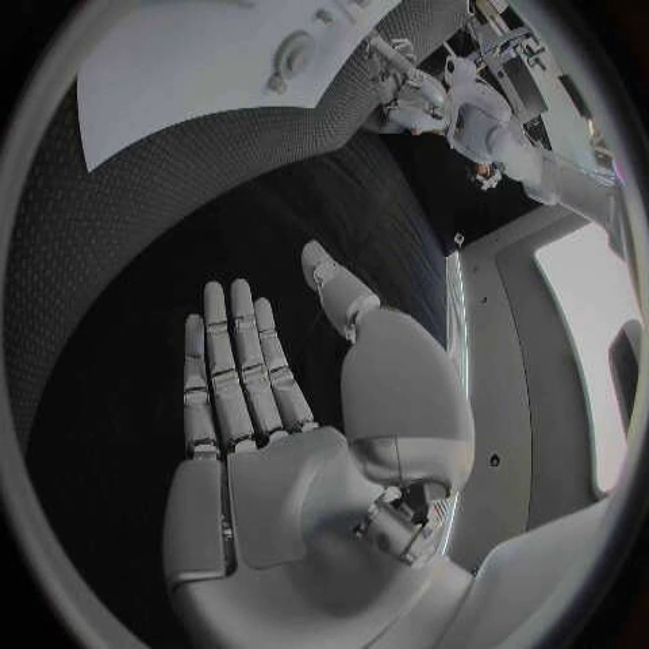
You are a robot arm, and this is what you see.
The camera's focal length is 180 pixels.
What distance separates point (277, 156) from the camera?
Approximately 34.9 centimetres
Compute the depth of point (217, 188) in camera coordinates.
Approximately 26.2 centimetres
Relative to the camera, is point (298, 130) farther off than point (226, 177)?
Yes
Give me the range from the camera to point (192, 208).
Approximately 24.2 centimetres
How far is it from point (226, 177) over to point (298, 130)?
Approximately 18.8 centimetres
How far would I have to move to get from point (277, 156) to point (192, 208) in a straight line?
Approximately 22.4 centimetres
